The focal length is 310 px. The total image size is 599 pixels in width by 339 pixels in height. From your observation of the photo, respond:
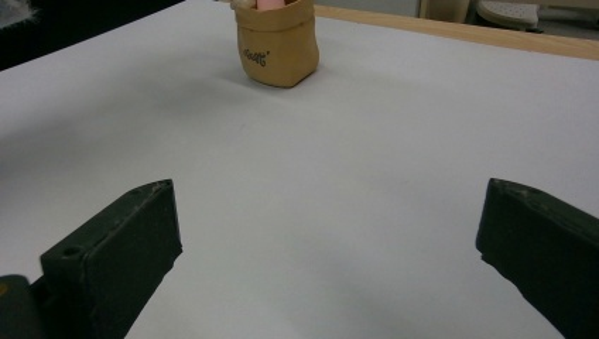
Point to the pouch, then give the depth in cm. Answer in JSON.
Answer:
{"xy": [277, 45], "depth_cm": 28.2}

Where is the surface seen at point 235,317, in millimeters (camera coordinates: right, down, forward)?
(-32, 75, 154)

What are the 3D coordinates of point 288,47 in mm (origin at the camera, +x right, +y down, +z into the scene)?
(-9, -113, 284)

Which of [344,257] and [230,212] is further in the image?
[230,212]

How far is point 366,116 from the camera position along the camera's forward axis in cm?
26.1

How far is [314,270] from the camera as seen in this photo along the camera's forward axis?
16.7cm

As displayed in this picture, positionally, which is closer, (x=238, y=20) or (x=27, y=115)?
(x=238, y=20)

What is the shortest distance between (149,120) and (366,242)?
24.7 cm

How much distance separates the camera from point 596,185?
179 mm

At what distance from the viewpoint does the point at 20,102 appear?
0.377 m

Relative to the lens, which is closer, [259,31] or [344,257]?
[344,257]

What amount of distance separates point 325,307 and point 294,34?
23.1 cm

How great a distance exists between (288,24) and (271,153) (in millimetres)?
120

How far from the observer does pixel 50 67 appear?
453 millimetres

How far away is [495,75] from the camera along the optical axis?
278 mm

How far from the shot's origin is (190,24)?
511 mm

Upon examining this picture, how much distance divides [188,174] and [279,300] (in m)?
0.128

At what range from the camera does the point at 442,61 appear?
1.015 ft
